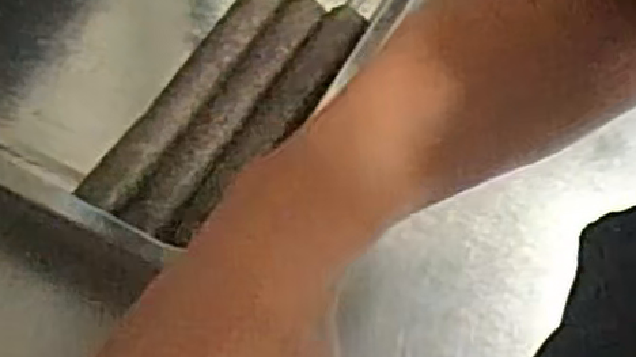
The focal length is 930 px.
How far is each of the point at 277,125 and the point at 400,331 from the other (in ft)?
0.45

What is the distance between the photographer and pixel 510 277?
0.52 metres

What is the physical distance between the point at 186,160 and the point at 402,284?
13.8 centimetres

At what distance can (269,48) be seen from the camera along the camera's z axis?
22.35 inches

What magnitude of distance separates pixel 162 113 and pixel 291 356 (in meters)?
0.23

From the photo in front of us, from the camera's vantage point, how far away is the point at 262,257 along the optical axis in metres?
0.35

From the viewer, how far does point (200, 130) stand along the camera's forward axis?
528 mm

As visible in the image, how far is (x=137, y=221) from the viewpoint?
49.1cm

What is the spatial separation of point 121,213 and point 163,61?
0.14m

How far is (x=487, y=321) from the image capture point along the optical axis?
0.51 metres

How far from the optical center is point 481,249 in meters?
0.53

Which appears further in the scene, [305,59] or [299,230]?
[305,59]

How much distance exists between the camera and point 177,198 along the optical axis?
0.50 metres

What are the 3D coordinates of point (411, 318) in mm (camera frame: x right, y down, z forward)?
(51, 76, 508)

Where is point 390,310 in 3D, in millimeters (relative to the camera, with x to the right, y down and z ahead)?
(40, 72, 510)

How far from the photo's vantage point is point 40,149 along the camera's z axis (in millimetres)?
536

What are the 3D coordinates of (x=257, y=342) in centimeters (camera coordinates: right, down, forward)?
(-2.2, 6.0, 33.7)

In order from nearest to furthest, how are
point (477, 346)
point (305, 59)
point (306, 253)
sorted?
1. point (306, 253)
2. point (477, 346)
3. point (305, 59)

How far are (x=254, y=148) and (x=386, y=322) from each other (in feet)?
0.40

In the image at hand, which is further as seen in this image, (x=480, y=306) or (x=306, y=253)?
(x=480, y=306)

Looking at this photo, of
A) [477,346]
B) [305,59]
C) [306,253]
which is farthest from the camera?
[305,59]

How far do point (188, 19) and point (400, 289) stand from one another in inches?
9.25

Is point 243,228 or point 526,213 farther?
point 526,213
